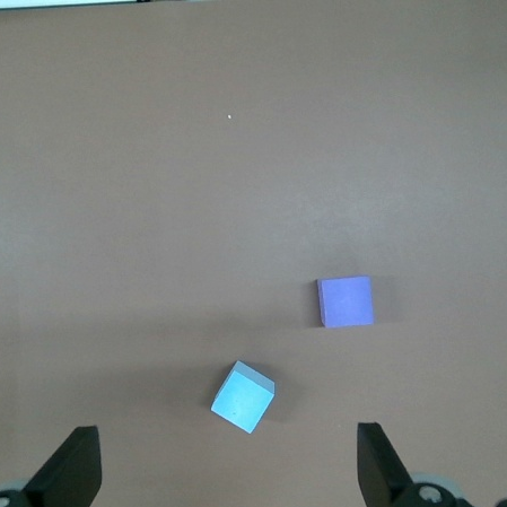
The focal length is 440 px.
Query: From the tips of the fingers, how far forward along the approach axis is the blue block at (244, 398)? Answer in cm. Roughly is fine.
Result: Roughly 37cm.
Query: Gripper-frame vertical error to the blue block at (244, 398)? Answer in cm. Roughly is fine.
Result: 14cm down.
